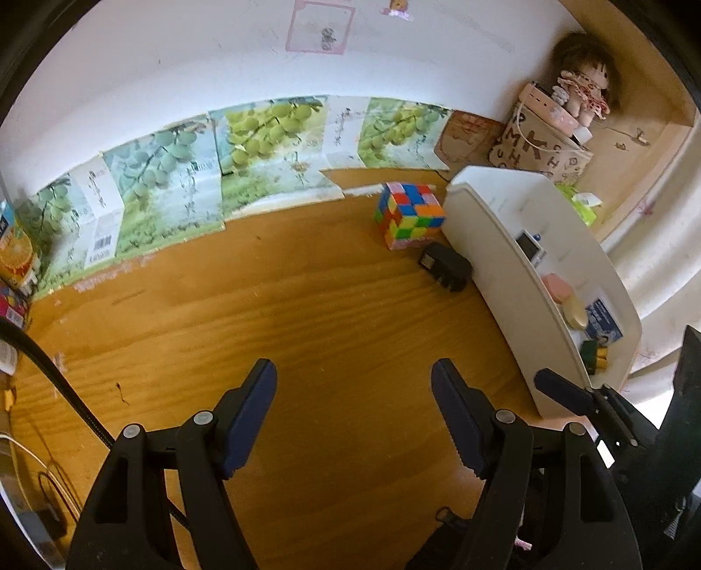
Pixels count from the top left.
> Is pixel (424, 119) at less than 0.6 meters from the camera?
Yes
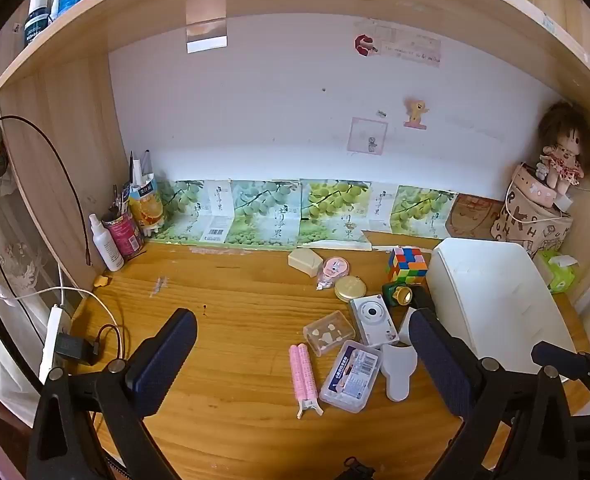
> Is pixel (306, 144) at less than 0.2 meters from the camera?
No
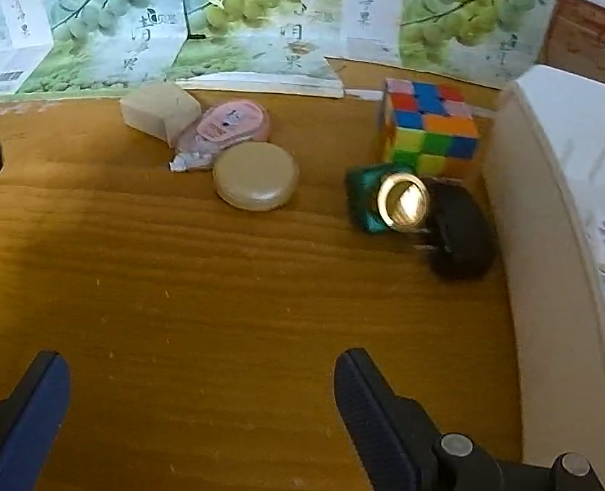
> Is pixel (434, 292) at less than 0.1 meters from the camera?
No
